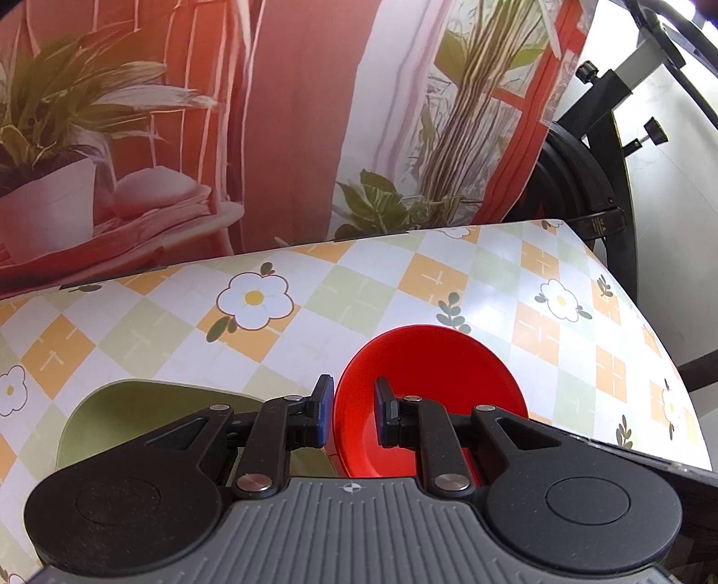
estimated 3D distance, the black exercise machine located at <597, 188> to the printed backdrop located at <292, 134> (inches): 22.7
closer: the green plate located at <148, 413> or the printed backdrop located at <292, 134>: green plate
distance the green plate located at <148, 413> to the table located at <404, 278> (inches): 8.8
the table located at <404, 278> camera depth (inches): 11.4
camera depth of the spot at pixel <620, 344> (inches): 11.9
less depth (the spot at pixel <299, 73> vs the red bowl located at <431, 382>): red bowl located at <431, 382>
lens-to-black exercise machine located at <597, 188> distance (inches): 19.6
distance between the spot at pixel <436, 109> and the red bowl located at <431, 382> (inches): 13.0
